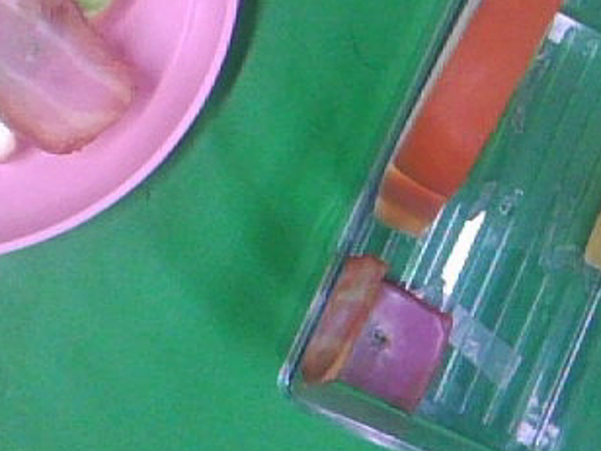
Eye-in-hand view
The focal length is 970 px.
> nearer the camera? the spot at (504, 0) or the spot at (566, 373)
The spot at (504, 0).
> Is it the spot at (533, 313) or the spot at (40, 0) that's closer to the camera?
The spot at (40, 0).
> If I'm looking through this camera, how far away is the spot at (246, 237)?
375 millimeters.
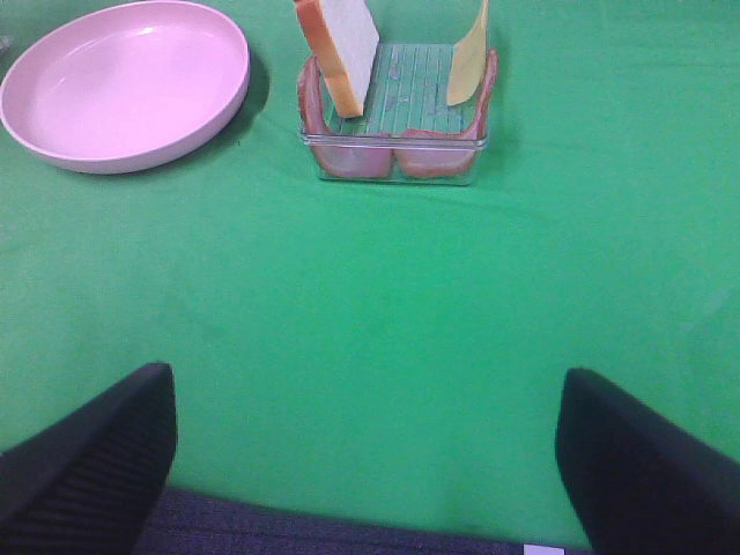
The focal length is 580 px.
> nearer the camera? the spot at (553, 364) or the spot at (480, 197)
The spot at (553, 364).
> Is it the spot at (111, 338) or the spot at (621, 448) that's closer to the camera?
The spot at (621, 448).
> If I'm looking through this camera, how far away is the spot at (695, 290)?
366 millimeters.
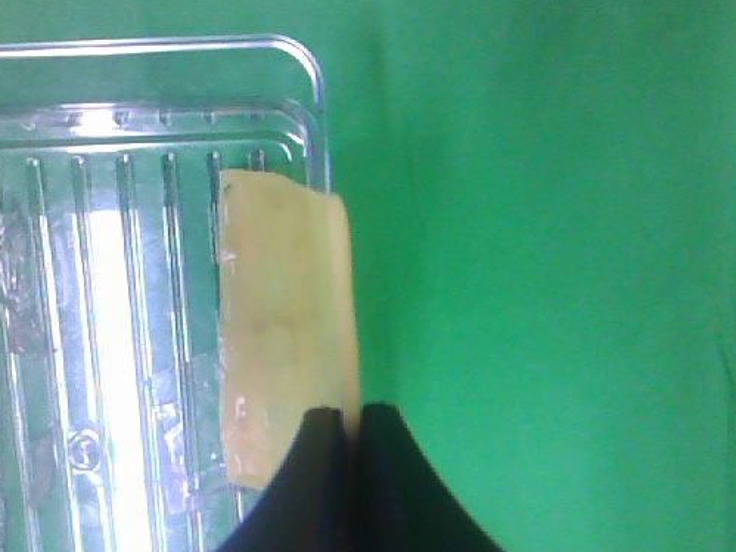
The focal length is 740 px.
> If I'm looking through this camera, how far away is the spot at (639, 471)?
210 millimeters.
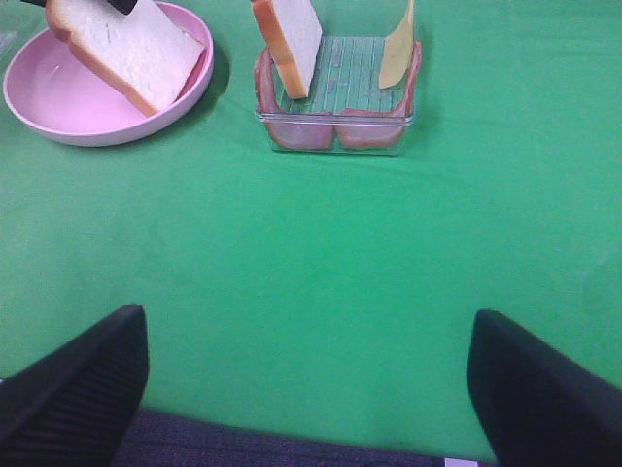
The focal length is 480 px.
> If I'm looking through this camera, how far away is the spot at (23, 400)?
75 millimeters.
